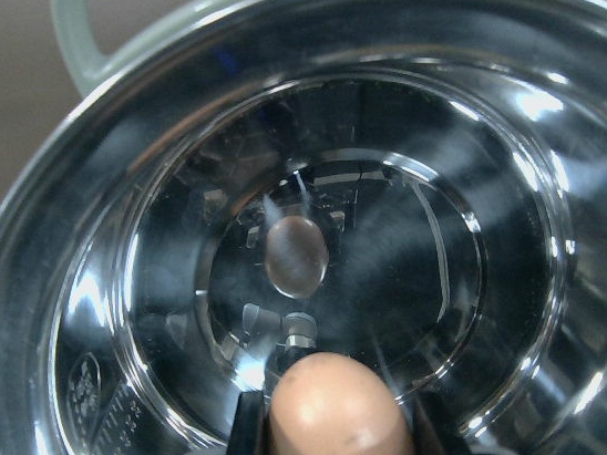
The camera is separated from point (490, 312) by 243 mm.
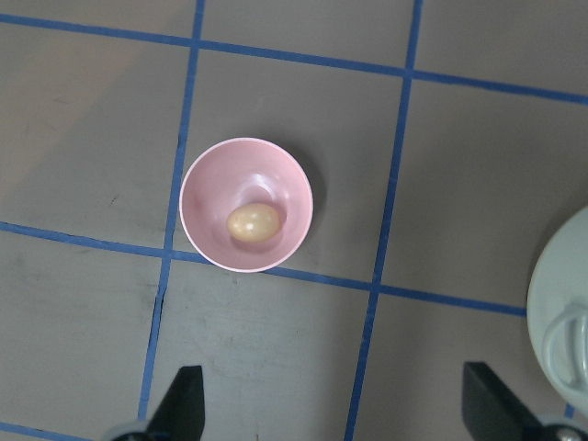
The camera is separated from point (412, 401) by 485 mm.
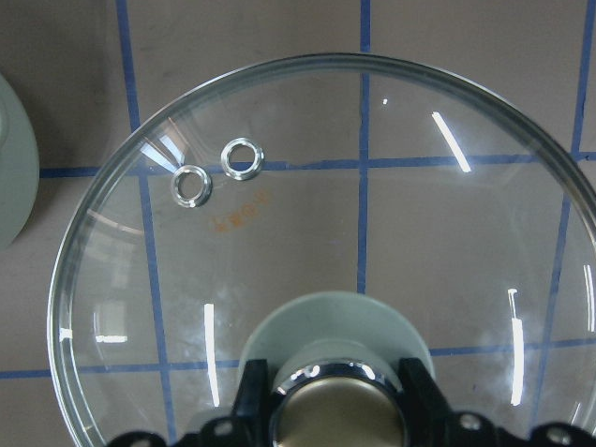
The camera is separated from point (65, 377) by 195 mm.
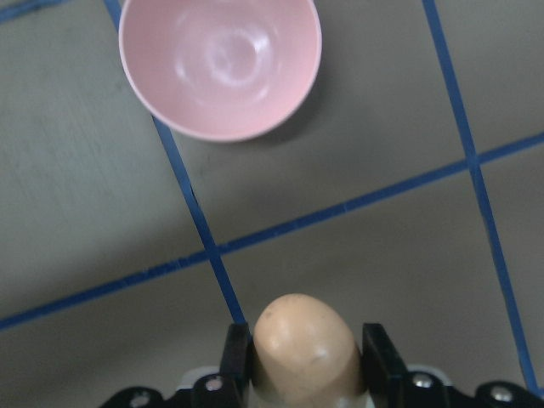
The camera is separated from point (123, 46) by 285 mm.
